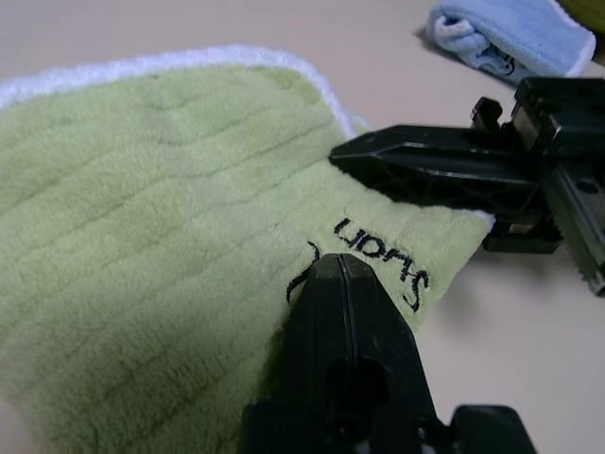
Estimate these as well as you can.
- estimated depth of the towel near column 170, row 217: 14.0 centimeters
- less depth (the surface at column 146, row 406 vs the surface at column 306, row 192): the surface at column 146, row 406
- Distance (the towel near column 170, row 217, the surface at column 499, row 248): 13.8 centimeters
- dist the surface at column 460, row 224 to the surface at column 350, row 77: 17.7 centimeters
- the surface at column 49, row 419 camera distance: 10.2 centimeters
